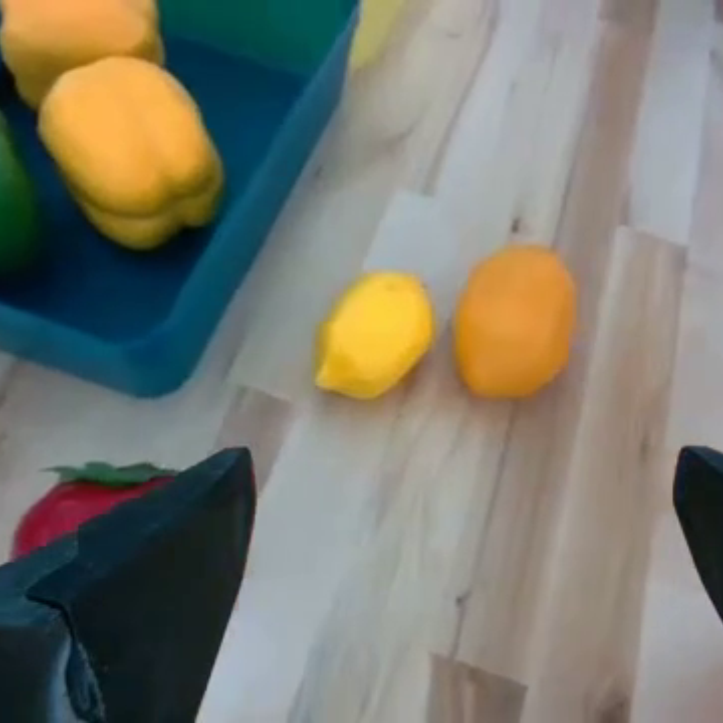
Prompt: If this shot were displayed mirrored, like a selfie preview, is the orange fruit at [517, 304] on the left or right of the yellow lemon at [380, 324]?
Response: left

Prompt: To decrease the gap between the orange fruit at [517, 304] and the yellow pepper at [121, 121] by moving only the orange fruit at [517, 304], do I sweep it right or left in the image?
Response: left

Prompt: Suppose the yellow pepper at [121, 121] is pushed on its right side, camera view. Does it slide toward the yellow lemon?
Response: no

